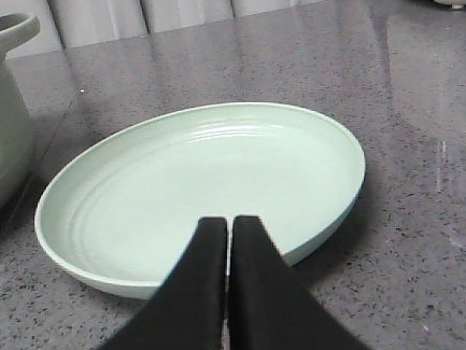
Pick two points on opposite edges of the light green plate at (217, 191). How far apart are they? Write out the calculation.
Actual size ≈ 19.0 cm
Opposite edges: (36, 234), (363, 157)
Apparent size = √((363 − 36)² + (234 − 157)²) = 336 px
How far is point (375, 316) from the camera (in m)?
0.244
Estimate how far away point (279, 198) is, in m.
0.327
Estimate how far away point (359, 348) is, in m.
0.070
